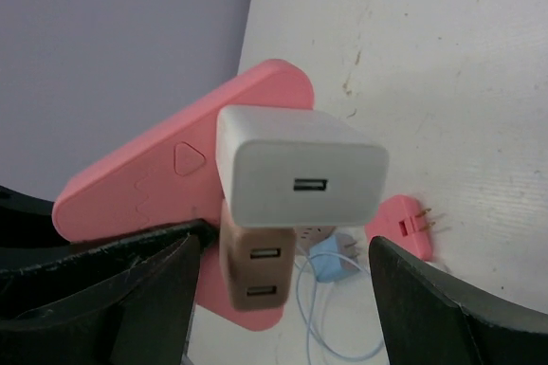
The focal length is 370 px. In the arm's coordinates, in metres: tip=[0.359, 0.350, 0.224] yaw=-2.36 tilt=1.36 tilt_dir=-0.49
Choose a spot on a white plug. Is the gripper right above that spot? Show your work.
White plug: pixel (297, 169)
Spot straight below the gripper: (283, 246)
Error right in the picture ≈ 0.036 m
Error up in the picture ≈ 0.015 m
Picture right, in the arm's axes = (cos(yaw), sin(yaw)) = (cos(-2.36), sin(-2.36)) = (-0.710, -0.704)
Picture up, in the arm's axes = (-sin(yaw), cos(yaw)) = (0.704, -0.710)
Move = error right × picture right + error up × picture up = 0.036 × (-0.710, -0.704) + 0.015 × (0.704, -0.710) = (-0.015, -0.036) m
New position = tip + move = (0.359, 0.350) + (-0.015, -0.036) = (0.344, 0.314) m
Distance to move = √((-0.015)² + (-0.036)²) = 0.039 m
Lined up (within 0.02 m)? 0.039 ≥ 0.02, so no
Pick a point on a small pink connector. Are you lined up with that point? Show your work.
Small pink connector: pixel (400, 221)
Spot straight below the gripper: (283, 246)
Error right in the picture ≈ -0.081 m (as if seen from straight overhead; perspective puts the point's pixel right of the landing spot)
Error up in the picture ≈ 0.059 m
Picture right, in the arm's axes = (cos(yaw), sin(yaw)) = (cos(-2.36), sin(-2.36)) = (-0.710, -0.704)
Picture up, in the arm's axes = (-sin(yaw), cos(yaw)) = (0.704, -0.710)
Move = error right × picture right + error up × picture up = -0.081 × (-0.710, -0.704) + 0.059 × (0.704, -0.710) = (0.099, 0.015) m
New position = tip + move = (0.359, 0.350) + (0.099, 0.015) = (0.458, 0.365) m
Distance to move = √(0.099² + 0.015²) = 0.100 m
Lined up (within 0.02 m)? 0.100 ≥ 0.02, so no
